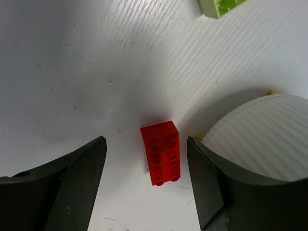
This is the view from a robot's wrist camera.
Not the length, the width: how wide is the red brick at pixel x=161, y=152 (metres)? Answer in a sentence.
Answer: A gripper closing on the red brick at pixel x=161, y=152 needs an opening of about 0.031 metres.
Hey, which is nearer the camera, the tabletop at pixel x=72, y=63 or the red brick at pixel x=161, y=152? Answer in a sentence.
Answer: Between the tabletop at pixel x=72, y=63 and the red brick at pixel x=161, y=152, the lens is nearest to the tabletop.
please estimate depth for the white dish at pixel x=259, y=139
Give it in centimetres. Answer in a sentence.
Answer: The z-distance from the camera to the white dish at pixel x=259, y=139 is 13.2 centimetres.
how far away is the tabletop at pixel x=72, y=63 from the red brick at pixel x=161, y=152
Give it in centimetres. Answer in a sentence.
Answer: Measured in 3D, the distance from the red brick at pixel x=161, y=152 to the tabletop at pixel x=72, y=63 is 10.2 centimetres.
